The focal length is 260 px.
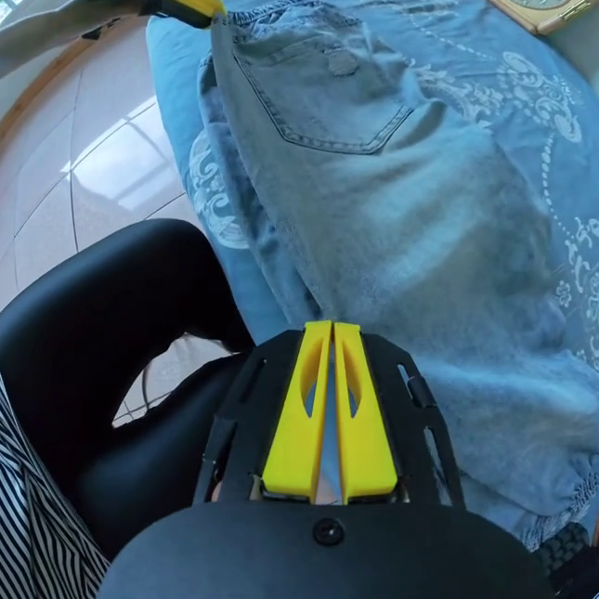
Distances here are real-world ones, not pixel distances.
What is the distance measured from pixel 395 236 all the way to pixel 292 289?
0.118 meters

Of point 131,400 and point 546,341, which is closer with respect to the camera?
point 546,341

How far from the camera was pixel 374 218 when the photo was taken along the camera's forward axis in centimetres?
25.9

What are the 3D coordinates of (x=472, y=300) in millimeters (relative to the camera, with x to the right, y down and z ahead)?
(187, -3, 246)

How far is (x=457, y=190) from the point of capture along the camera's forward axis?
254 mm

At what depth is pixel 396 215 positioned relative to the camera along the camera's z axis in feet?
0.839

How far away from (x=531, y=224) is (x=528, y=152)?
0.422 feet

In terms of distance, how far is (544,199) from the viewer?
26.0 cm

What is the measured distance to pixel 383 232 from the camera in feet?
0.841

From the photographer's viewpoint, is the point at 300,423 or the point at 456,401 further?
the point at 456,401

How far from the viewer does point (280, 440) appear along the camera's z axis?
6.6cm

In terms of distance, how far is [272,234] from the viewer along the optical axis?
10.37 inches

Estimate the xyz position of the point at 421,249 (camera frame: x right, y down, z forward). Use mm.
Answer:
(123, -54, 249)

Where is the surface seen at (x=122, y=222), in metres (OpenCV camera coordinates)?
(-0.709, -0.319, 0.910)

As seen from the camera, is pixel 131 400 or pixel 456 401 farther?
pixel 131 400

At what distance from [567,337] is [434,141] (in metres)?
0.329

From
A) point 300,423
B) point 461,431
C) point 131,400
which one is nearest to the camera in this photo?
point 300,423

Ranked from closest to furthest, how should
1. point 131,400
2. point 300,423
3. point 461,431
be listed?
point 300,423 < point 461,431 < point 131,400

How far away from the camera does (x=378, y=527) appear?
38mm

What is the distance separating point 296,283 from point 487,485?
1.160 ft

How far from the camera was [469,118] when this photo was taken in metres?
0.277

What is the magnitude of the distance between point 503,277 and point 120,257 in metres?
0.422

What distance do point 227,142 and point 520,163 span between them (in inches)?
15.55
